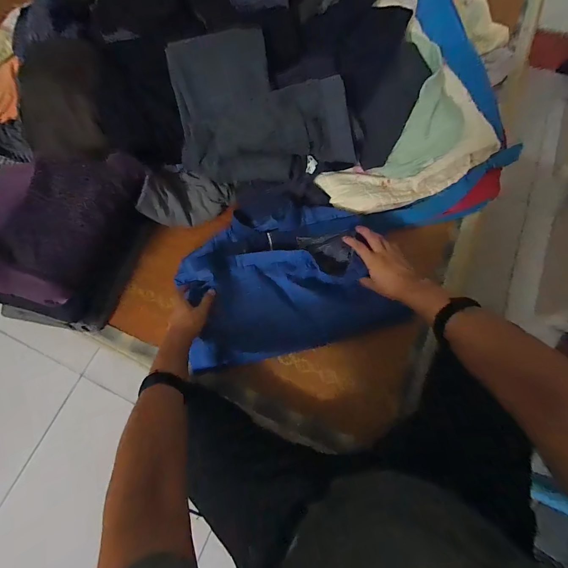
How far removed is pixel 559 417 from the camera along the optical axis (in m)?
0.304

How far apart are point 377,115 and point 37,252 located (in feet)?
2.708

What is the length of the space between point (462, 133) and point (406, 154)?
0.140 m

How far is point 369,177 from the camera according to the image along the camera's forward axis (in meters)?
0.795

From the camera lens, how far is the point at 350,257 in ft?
2.212

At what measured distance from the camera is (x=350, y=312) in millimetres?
694

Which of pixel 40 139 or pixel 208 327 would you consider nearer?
pixel 208 327

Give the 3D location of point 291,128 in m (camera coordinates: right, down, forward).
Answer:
(0.018, -0.352, 0.689)

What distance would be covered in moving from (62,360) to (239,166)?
3.256 ft

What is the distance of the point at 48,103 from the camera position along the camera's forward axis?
0.780m

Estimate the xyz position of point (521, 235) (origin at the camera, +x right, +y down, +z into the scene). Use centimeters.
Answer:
(87.9, -17.8, 112.7)

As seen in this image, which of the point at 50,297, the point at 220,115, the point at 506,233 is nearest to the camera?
the point at 50,297

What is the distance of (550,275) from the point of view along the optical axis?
45.39 inches

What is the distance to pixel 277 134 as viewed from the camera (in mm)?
691

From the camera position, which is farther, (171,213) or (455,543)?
(171,213)

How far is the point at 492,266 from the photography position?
121.1 centimetres

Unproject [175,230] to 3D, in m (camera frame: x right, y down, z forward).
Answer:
(-0.294, -0.146, 0.823)

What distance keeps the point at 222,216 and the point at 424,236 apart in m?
0.518

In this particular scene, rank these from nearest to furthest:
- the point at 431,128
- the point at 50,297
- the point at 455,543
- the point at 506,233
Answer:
the point at 455,543
the point at 50,297
the point at 431,128
the point at 506,233

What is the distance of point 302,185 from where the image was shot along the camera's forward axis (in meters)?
0.758

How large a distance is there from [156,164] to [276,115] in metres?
0.328

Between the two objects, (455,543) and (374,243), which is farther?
(374,243)

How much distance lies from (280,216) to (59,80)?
2.174 ft
